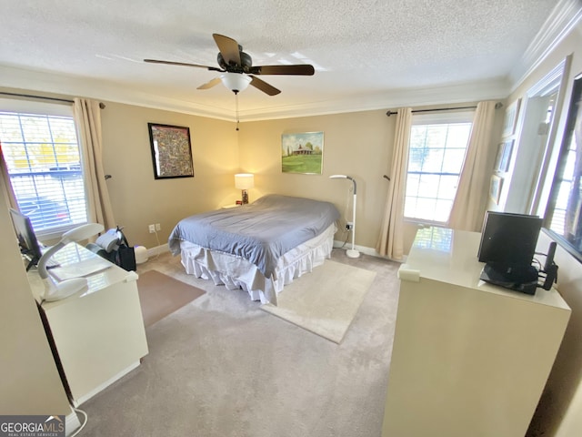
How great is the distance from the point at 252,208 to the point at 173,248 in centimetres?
126

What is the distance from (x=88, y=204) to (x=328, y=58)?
3.23 m

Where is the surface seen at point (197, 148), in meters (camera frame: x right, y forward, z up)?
(-1.62, 4.09, 1.21)

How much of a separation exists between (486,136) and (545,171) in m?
1.71

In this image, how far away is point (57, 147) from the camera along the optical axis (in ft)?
8.85

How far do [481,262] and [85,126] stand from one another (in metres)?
3.94

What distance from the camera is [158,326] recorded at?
2170 mm

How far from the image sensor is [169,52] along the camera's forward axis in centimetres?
198

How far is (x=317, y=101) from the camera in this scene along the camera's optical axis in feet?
12.1

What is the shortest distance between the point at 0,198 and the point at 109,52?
1.65 metres

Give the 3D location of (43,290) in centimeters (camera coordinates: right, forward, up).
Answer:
(-150, 142, -44)

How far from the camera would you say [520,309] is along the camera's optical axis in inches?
32.9

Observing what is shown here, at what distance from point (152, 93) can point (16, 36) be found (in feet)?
5.26

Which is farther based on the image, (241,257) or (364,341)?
(241,257)

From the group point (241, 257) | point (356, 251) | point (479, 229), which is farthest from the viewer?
point (356, 251)

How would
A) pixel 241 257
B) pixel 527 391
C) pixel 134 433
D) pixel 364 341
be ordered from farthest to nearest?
pixel 241 257
pixel 364 341
pixel 134 433
pixel 527 391

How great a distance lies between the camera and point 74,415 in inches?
53.3

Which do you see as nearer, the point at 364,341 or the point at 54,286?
the point at 54,286

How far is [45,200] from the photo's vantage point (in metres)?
2.67

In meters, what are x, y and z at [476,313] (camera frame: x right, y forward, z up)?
(0.71, 0.90, -0.36)

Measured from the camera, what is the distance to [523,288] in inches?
33.6

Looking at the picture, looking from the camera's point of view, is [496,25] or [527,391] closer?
[527,391]

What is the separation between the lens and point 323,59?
211 centimetres
